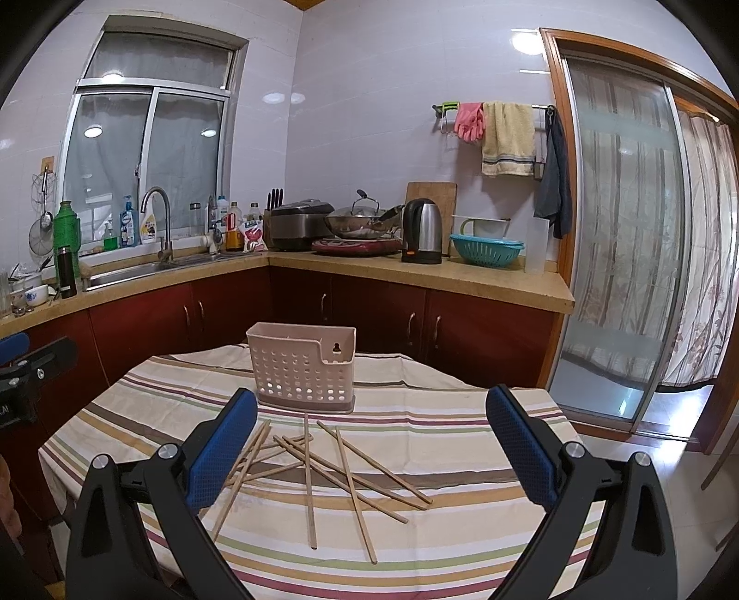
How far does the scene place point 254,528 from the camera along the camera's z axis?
24.6 centimetres

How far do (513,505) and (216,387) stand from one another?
0.58 m

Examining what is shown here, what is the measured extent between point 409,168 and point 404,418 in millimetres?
1232

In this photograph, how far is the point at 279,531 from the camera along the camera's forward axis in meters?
0.25

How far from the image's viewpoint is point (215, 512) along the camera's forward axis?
0.830ft

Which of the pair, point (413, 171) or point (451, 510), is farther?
point (413, 171)

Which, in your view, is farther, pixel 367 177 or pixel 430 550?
pixel 367 177

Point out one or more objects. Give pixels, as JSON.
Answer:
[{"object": "glass sliding door", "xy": [623, 231]}]

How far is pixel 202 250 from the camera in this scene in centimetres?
134.0

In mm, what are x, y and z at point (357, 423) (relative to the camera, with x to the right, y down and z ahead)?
(-23, 193, 460)

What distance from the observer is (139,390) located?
462 millimetres

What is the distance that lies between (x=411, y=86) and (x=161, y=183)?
150.2 centimetres

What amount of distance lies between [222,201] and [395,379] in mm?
1435

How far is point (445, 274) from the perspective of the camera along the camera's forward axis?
2.614 feet

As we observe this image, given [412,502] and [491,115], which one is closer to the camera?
[412,502]

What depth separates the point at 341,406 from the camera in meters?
0.48

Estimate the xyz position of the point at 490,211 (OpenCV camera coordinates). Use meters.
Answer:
(0.538, -0.449, 1.141)

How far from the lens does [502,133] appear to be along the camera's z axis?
91.0 centimetres
